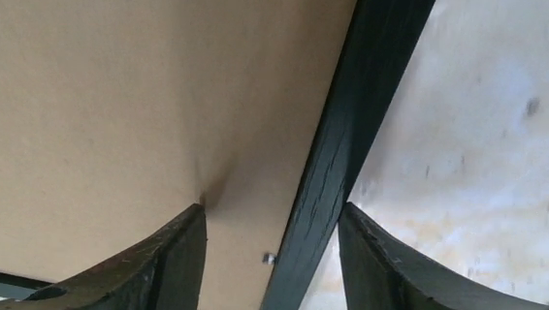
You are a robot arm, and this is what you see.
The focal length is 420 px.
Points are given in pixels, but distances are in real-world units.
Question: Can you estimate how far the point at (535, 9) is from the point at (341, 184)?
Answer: Approximately 7.3 centimetres

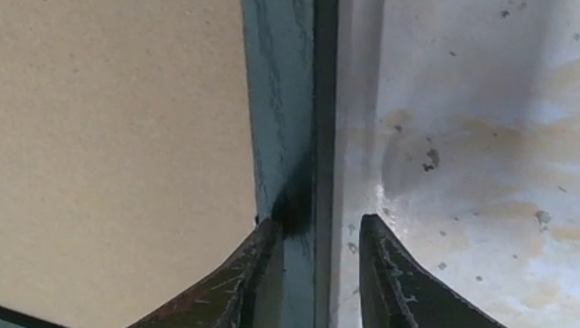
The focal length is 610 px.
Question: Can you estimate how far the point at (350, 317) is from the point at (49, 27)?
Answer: Approximately 11.9 centimetres

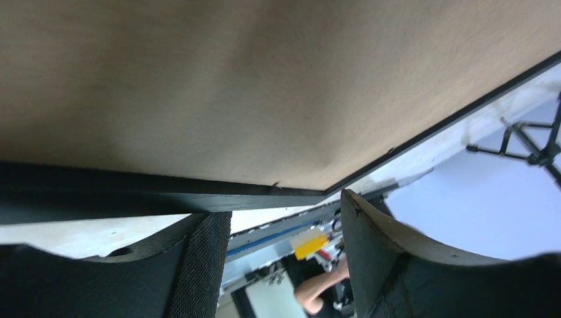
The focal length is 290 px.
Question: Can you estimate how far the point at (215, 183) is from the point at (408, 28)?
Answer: Approximately 8.1 centimetres

